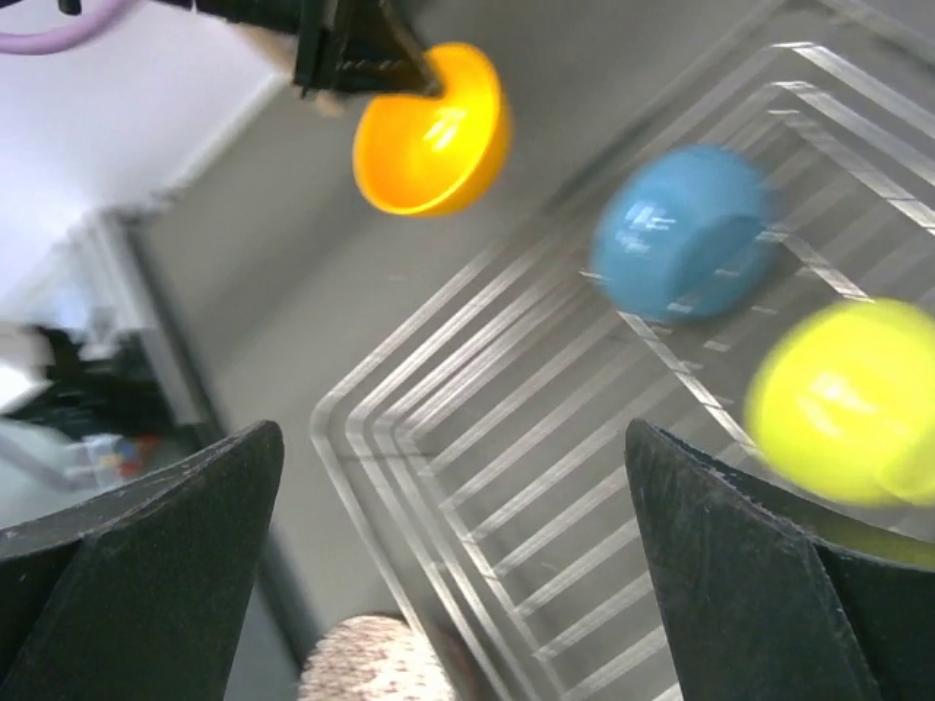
How far is the yellow-green bowl at 848,395 in front of your fingers, counting only the direction they point?
Roughly 76 mm.
Need the left-right offset of the orange bowl at 431,132 wrt the fingertips.
Looks like 20 mm to the left.
From the wrist camera view, is the yellow-green bowl at 848,395 on the gripper's left side? (yes/no)
no
Looking at the gripper, is the blue bowl at 680,234 off to its left or its right?
From what I can see, right.
Given the gripper's current pointing direction, how far ahead of the fingertips is the orange bowl at 431,132?
298 mm from the fingertips.
Along the approach axis only, how far from the fingertips to the blue bowl at 680,234?
It's 177 mm.
